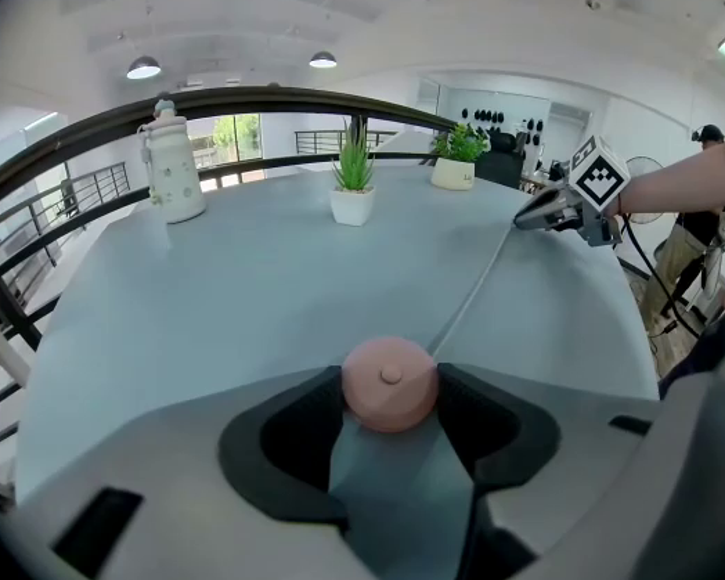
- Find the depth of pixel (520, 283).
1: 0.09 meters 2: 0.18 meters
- 2
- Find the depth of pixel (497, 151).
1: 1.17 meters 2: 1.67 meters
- 1
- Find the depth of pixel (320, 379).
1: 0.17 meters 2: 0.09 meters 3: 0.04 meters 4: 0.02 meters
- 2
